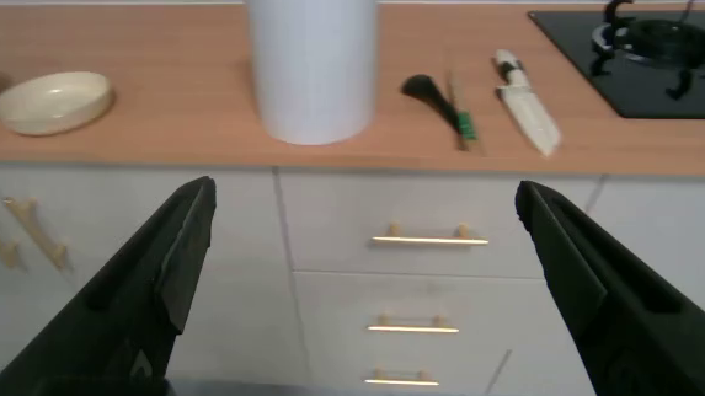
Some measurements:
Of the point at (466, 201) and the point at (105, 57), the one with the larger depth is the point at (105, 57).
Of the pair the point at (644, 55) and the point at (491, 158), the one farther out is the point at (644, 55).
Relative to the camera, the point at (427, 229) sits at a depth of 52.1 cm.
